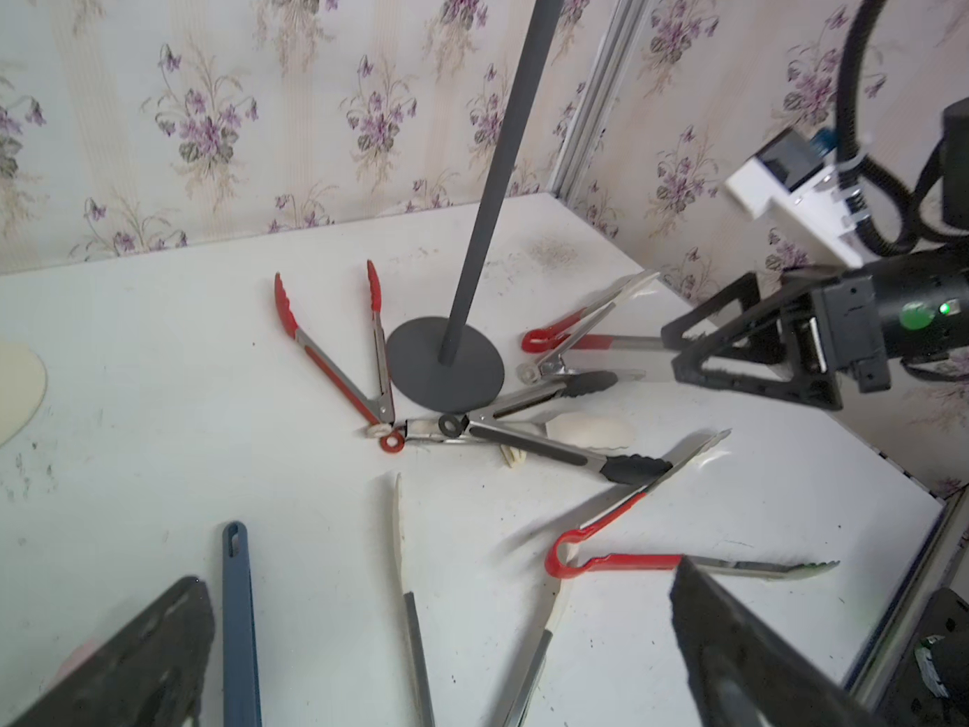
what's the forward distance to the dark grey disc-based pole rack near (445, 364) from the fingertips along the tool axis
(in centimeters) Number only.
=> 39.4
